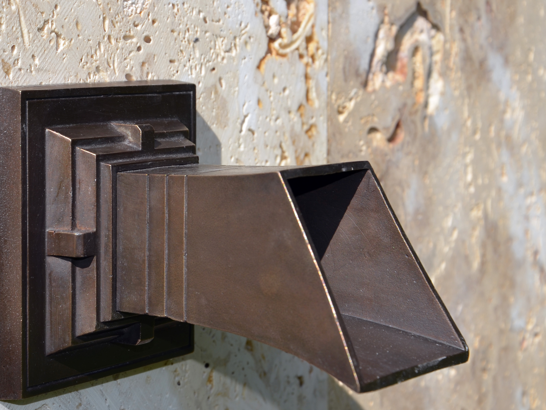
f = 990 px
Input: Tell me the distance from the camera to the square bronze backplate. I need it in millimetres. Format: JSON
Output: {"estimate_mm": 456}
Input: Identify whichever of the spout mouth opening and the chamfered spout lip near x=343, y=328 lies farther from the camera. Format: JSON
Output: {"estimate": "spout mouth opening"}
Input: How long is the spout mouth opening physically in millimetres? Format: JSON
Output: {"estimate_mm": 100}
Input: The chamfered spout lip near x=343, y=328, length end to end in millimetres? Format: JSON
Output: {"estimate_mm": 95}
